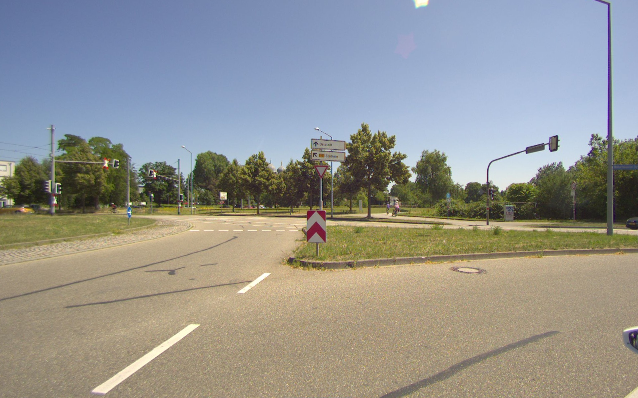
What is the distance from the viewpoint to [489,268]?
24.4 feet

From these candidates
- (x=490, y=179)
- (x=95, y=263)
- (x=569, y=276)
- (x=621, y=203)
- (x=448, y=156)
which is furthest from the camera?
(x=448, y=156)

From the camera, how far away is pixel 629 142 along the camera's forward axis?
3163 cm

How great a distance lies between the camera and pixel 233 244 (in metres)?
10.7

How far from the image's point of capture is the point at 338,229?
14431 millimetres

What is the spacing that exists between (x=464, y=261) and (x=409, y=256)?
1.34m

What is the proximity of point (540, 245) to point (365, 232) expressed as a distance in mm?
6017

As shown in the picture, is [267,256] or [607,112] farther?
[607,112]

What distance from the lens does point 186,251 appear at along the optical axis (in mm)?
9388

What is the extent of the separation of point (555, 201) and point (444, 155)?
92.8 feet

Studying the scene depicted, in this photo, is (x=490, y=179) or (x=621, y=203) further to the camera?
(x=621, y=203)

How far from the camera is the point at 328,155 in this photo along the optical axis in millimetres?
18541

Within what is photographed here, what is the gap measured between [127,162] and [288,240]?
62.0 metres

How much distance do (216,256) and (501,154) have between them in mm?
25424

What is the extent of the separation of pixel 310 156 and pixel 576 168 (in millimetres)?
29121

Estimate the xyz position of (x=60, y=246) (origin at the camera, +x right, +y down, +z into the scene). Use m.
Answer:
(-7.38, 1.24, 9.25)

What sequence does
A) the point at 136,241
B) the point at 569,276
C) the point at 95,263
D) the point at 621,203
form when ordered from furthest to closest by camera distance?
the point at 621,203, the point at 136,241, the point at 95,263, the point at 569,276

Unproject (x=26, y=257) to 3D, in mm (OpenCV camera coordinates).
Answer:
(-7040, 1287, 7807)

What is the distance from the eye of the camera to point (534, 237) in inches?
439

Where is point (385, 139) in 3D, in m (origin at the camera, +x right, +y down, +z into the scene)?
(6.79, -6.36, 34.90)

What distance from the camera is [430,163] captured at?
6052cm

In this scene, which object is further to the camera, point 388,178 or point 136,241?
point 388,178

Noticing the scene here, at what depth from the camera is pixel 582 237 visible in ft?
37.0
